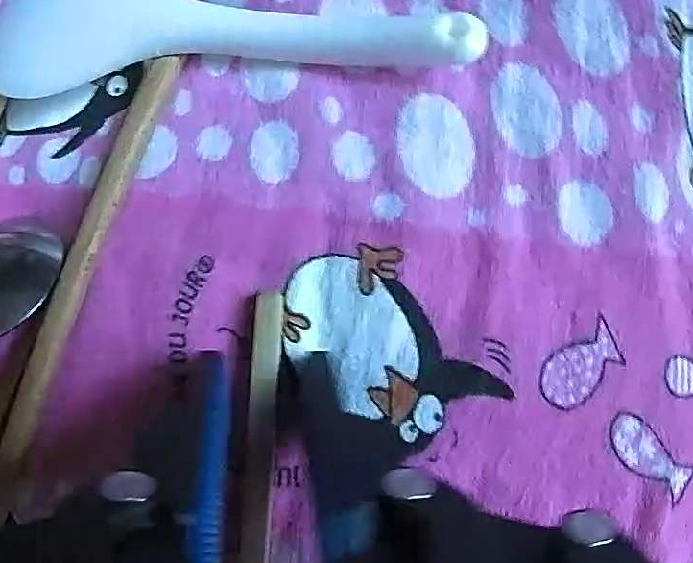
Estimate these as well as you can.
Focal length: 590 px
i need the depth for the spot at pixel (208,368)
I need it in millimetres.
Approximately 117 millimeters
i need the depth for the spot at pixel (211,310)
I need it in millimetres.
Approximately 132 millimeters
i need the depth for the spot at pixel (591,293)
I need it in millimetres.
Approximately 124 millimeters
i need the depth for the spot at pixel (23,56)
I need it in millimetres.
Approximately 139 millimeters
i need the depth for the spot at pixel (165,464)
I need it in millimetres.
Approximately 87 millimeters
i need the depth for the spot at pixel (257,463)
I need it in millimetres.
Approximately 119 millimeters
